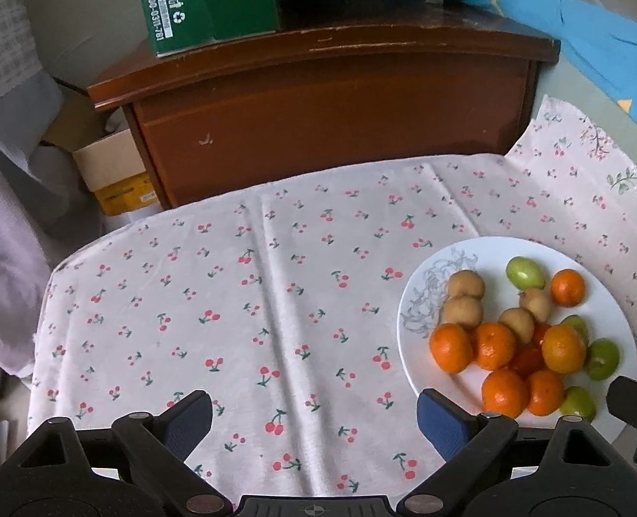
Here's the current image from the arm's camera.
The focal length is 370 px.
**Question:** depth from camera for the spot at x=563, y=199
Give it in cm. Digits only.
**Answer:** 35.4

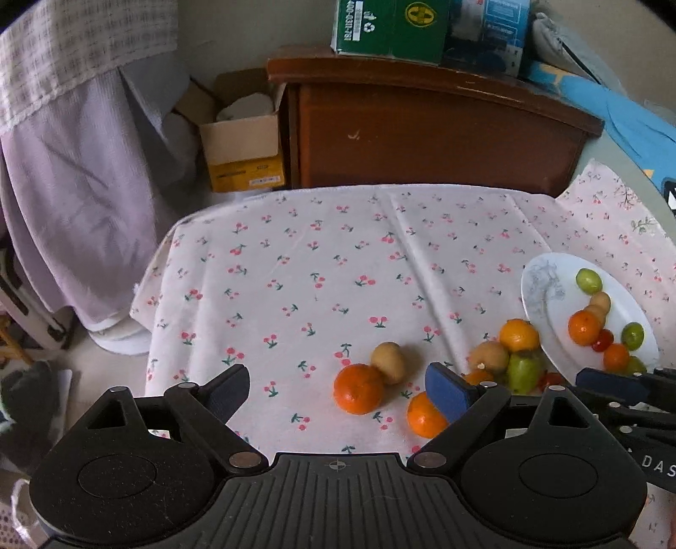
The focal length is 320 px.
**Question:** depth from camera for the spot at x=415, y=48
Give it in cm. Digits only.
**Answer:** 25.3

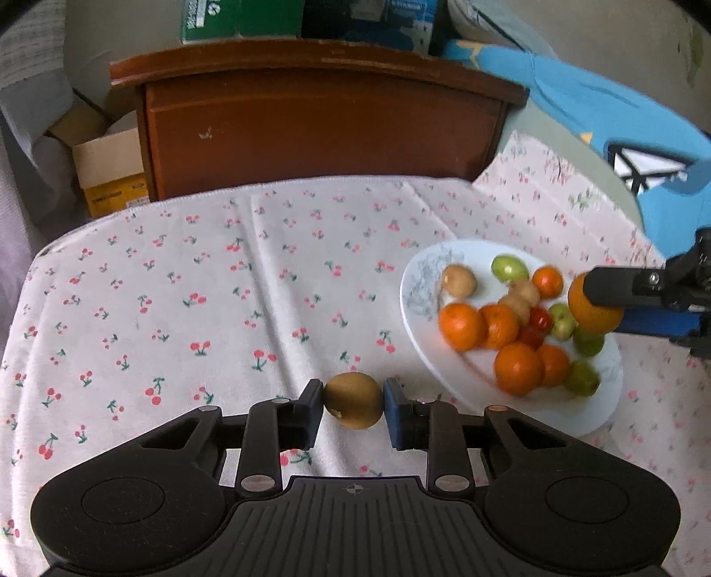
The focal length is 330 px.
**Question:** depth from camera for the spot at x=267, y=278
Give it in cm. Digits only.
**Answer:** 24.8

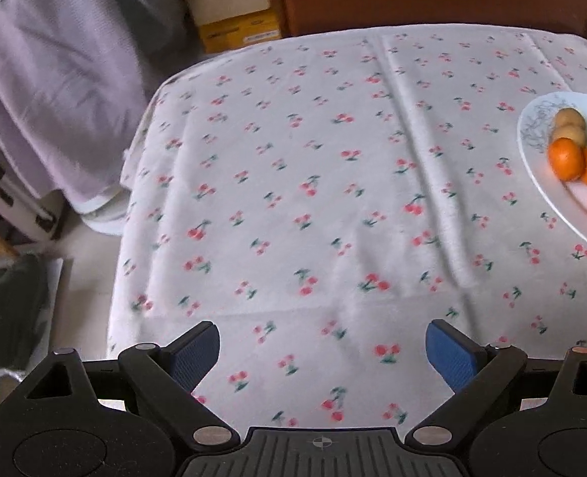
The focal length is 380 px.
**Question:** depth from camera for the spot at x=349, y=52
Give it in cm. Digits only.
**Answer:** 36.5

